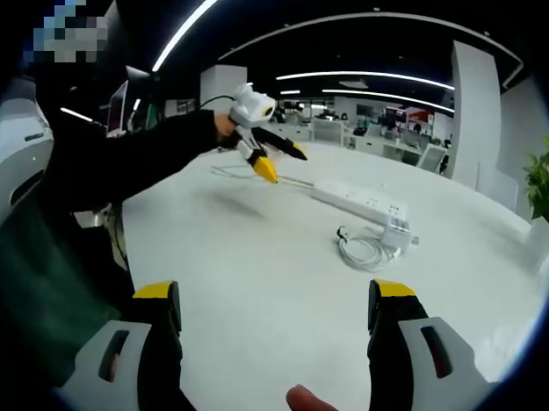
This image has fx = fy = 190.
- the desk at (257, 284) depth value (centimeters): 19
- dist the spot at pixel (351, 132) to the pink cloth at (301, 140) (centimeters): pink cloth not found
